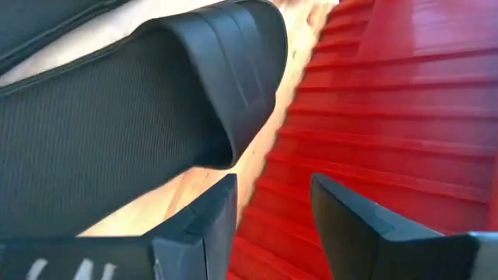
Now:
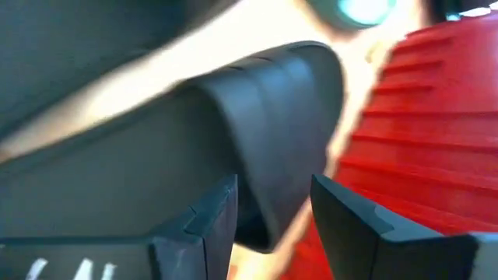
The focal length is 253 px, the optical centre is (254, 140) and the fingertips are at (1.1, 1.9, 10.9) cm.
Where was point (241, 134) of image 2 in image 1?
[206, 71]
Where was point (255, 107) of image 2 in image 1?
[215, 49]
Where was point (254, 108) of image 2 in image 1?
[214, 49]
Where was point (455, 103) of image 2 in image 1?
[382, 52]
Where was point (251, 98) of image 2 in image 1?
[211, 40]
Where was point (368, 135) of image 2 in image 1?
[310, 86]
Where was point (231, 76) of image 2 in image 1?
[190, 19]
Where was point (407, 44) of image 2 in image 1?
[340, 8]
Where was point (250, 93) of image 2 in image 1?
[209, 36]
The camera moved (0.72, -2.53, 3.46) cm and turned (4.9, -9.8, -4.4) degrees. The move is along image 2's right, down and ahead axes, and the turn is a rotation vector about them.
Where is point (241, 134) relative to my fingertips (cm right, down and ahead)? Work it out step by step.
Match in image 1: (206, 71)
Lens distortion: small
Corrected for the turn = (206, 71) rotated by (-4.9, 9.8, 4.4) degrees = (255, 93)
Parallax in y = 93 - 134 = -41 px
Pixels from centre = 93 - 140 = -47 px
Depth = (focal length * move down - pixels from centre * move ahead) / parallax = (253 * (-2.53) - (-47) * 3.46) / (-41) = (-640.09 - (-162.62)) / (-41) = -477.47 / (-41) = 11.6 cm
Right of the camera = (x - centre x) * depth / focal length = (241 - 254) * 11.6 / 253 = -0.6 cm
Down from the camera = (y - centre y) * depth / focal length = (134 - 140) * 11.6 / 253 = -0.3 cm
From the fingertips = (right, down, depth) - fingertips = (-0.6, -0.3, 11.6) - (1.1, 1.9, 10.9) = (-1.7, -2.2, 0.7) cm
Is that point where the fingertips would close? maybe
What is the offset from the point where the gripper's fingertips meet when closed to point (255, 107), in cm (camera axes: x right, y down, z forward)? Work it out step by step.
Match in image 1: (215, 49)
Lens distortion: small
Corrected for the turn = (215, 49) rotated by (-4.9, 9.8, 4.4) degrees = (265, 73)
Parallax in y = 73 - 107 = -34 px
Pixels from centre = 73 - 140 = -67 px
Depth = (focal length * move down - pixels from centre * move ahead) / parallax = (253 * (-2.53) - (-67) * 3.46) / (-34) = (-640.09 - (-231.82)) / (-34) = -408.27 / (-34) = 12.0 cm
Right of the camera = (x - centre x) * depth / focal length = (255 - 254) * 12.0 / 253 = 0.0 cm
Down from the camera = (y - centre y) * depth / focal length = (107 - 140) * 12.0 / 253 = -1.6 cm
From the fingertips = (right, down, depth) - fingertips = (0.0, -1.6, 12.0) - (1.1, 1.9, 10.9) = (-1.1, -3.5, 1.1) cm
Is that point where the fingertips would close? no
